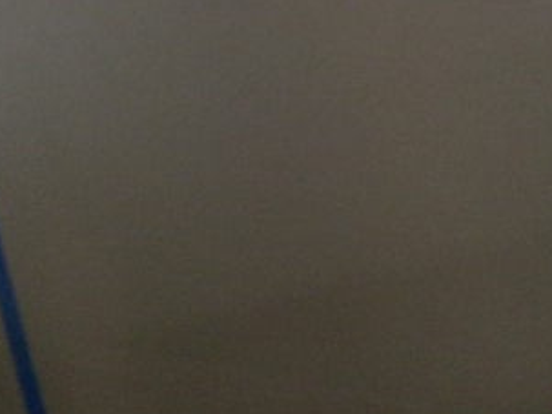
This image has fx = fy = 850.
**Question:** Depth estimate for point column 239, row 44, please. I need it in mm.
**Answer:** approximately 410 millimeters

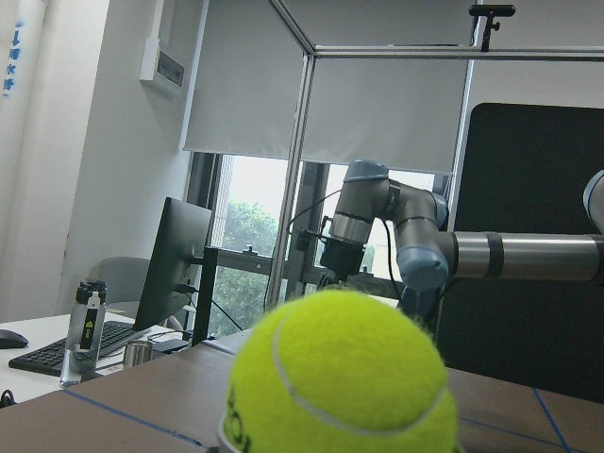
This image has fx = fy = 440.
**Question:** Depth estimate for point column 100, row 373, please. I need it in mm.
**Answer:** approximately 898 millimeters

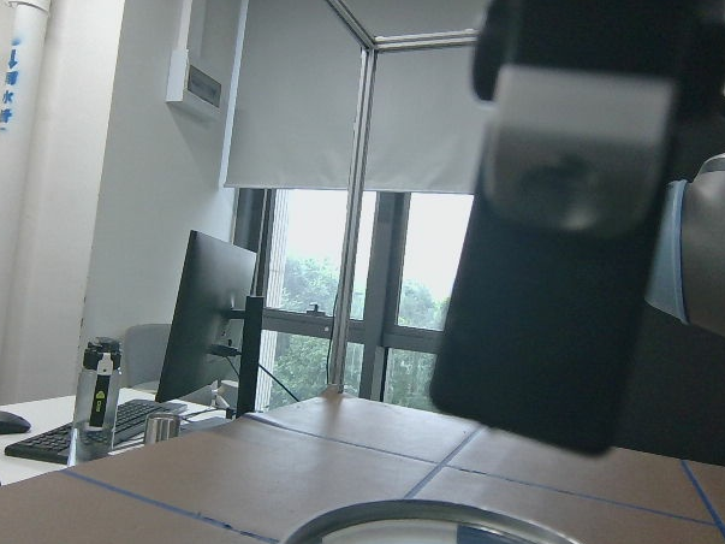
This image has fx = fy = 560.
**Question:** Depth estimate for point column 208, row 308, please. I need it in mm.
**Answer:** approximately 1159 millimeters

